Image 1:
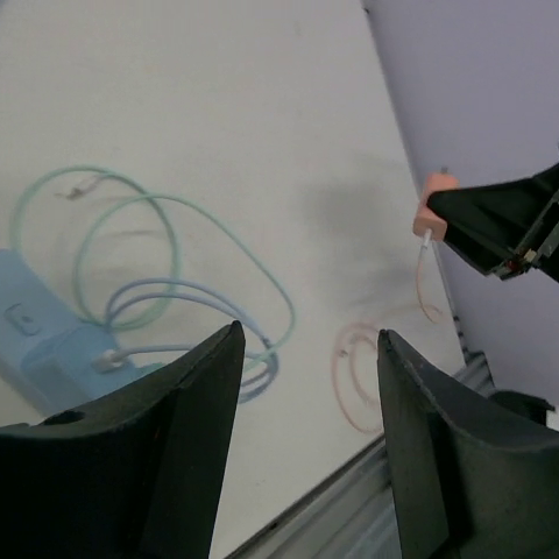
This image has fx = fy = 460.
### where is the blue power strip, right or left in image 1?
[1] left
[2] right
[1] left

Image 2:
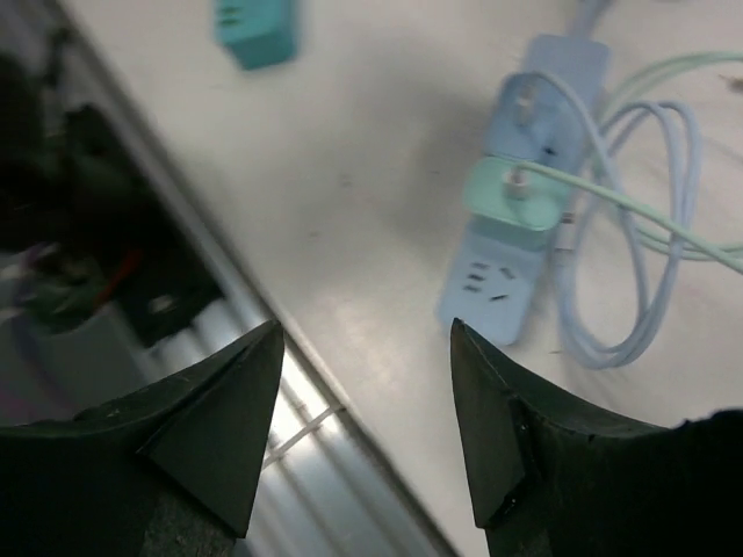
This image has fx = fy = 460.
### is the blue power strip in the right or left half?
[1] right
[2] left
[1] right

